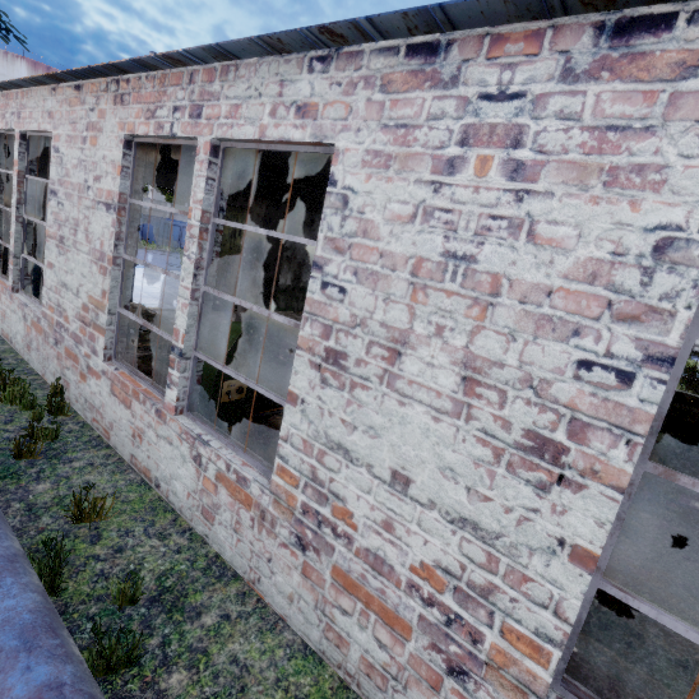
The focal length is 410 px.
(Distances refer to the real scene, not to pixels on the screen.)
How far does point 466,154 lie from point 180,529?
15.8 ft

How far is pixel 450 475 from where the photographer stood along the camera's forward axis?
111 inches

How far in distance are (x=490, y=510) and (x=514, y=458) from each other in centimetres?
40

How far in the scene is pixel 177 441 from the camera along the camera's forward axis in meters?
4.95

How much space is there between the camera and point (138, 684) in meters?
3.24

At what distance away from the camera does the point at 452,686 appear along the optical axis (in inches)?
116

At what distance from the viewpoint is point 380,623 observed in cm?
330

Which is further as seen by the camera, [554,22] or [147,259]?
[147,259]

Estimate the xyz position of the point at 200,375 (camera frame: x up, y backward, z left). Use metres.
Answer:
(-0.31, -5.07, 1.82)

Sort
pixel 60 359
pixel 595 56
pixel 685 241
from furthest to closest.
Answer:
pixel 60 359 → pixel 595 56 → pixel 685 241

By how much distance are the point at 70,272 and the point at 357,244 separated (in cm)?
570

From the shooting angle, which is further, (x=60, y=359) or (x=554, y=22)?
(x=60, y=359)

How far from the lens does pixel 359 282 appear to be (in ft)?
10.4

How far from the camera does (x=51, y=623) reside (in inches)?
90.7

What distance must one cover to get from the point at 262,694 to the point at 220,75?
555 centimetres

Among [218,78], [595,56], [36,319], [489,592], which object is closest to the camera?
[595,56]

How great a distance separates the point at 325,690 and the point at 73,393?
19.1ft

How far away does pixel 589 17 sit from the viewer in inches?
83.3

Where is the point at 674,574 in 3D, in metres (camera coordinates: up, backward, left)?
(-3.11, -5.71, -4.51)

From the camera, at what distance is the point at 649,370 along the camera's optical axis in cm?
210

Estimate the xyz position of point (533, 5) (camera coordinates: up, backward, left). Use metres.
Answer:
(1.91, -2.16, -1.02)

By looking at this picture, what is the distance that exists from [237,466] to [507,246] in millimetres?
3322

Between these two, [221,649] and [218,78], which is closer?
[221,649]
